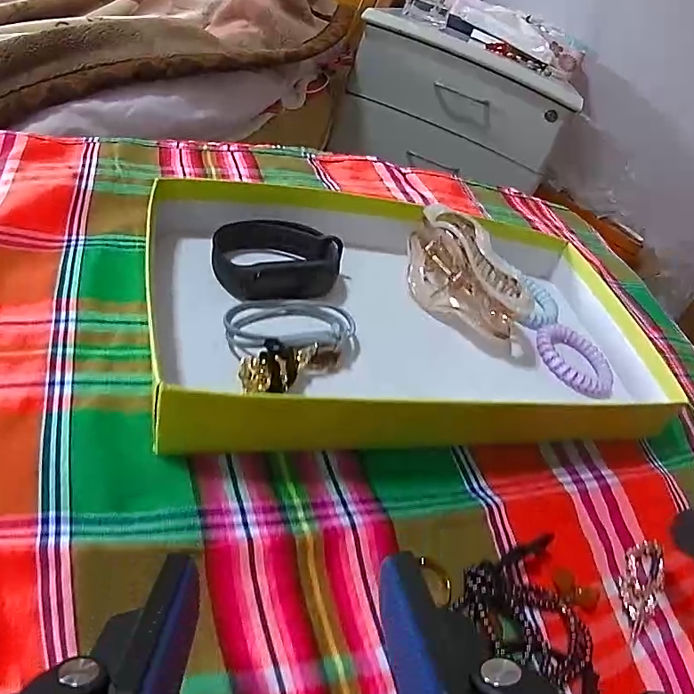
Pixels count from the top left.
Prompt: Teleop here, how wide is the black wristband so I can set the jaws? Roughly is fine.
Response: 6 centimeters.

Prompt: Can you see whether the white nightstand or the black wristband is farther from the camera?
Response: The white nightstand.

